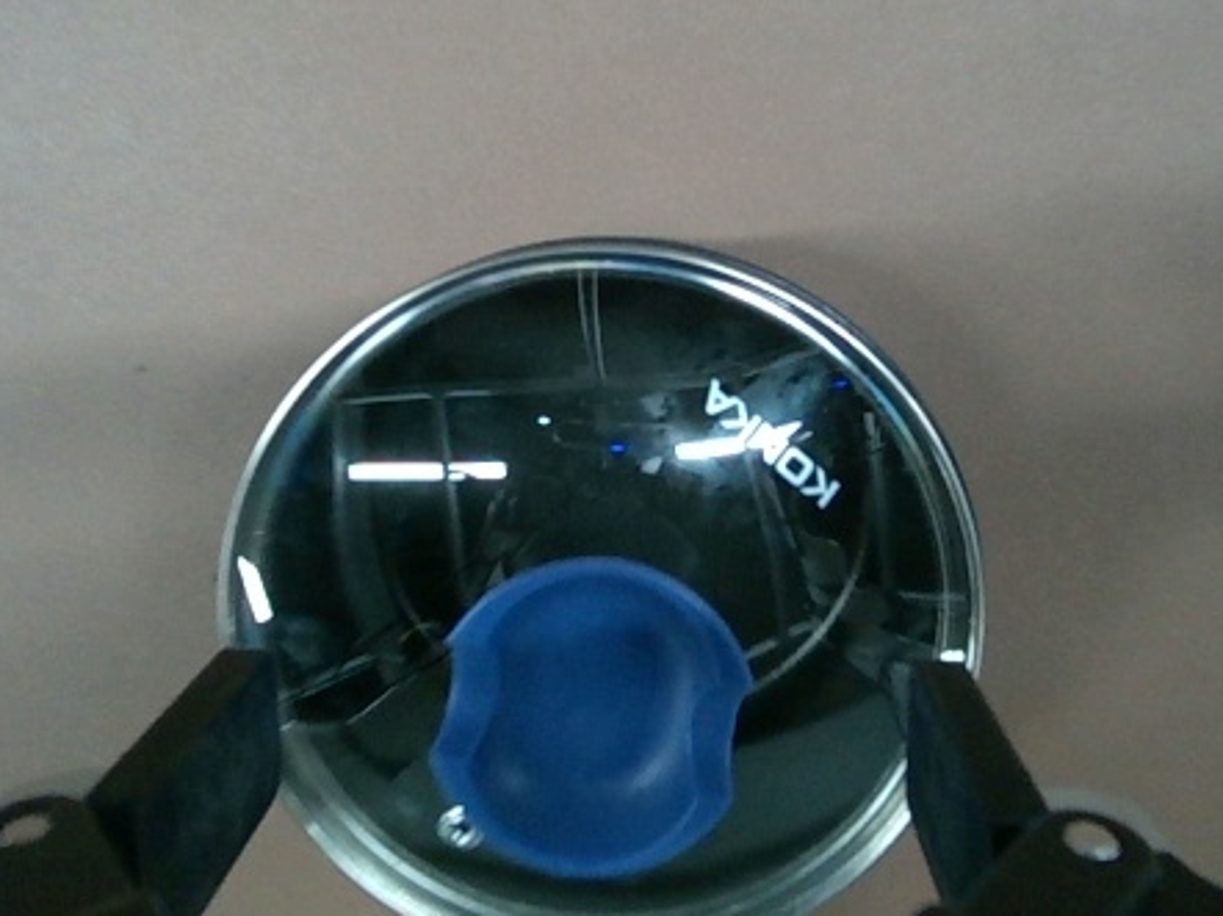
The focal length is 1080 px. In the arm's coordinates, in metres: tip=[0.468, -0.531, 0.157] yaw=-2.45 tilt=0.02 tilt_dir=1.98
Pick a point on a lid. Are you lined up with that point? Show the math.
Lid: at (648, 405)
Where the gripper would land: (605, 639)
Gap right in the image ≈ 0.008 m
Gap up in the image ≈ 0.033 m
Image right, in the arm's axes = (cos(yaw), sin(yaw)) = (cos(-2.45), sin(-2.45)) = (-0.770, -0.638)
Image up, in the arm's axes = (-sin(yaw), cos(yaw)) = (0.638, -0.770)
Move = gap right · image right + gap up · image up = 0.008 · (-0.770, -0.638) + 0.033 · (0.638, -0.770) = (0.015, -0.031) m
Goal = tip + move = (0.468, -0.531) + (0.015, -0.031) = (0.483, -0.562) m
Distance to move = √(0.015² + (-0.031)²) = 0.034 m
Lined up (within 0.02 m)? 0.034 ≥ 0.02, so no
